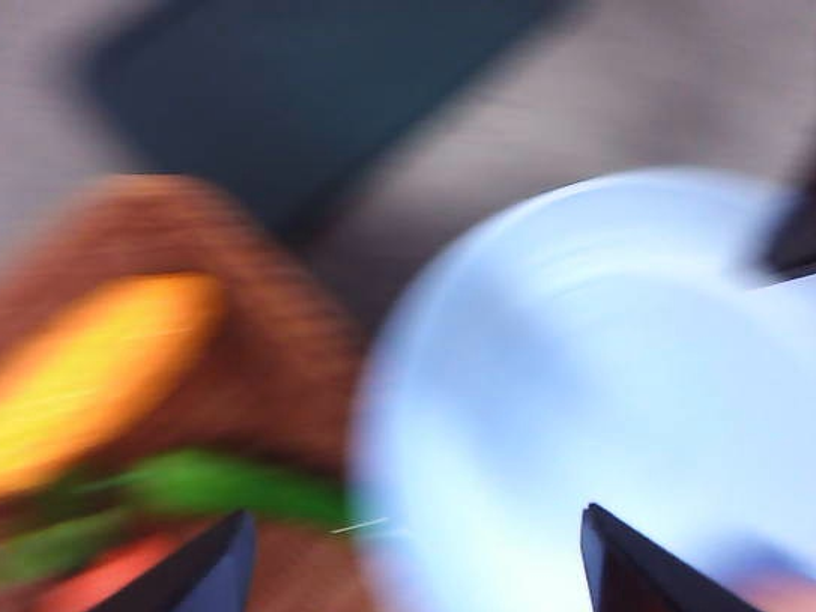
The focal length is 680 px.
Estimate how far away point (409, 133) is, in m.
0.379
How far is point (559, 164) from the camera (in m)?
0.374
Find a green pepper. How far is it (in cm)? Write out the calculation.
Pixel: (184, 481)
Opposite edges: (120, 477), (344, 495)
Apparent span = sqrt((344 - 120)^2 + (495 - 477)^2) = 225 px
Real span: about 10.4 cm
Depth = focal length * real span / apparent span = 680 * 10.4 / 225 = 31.4 cm
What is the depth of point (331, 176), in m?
0.375
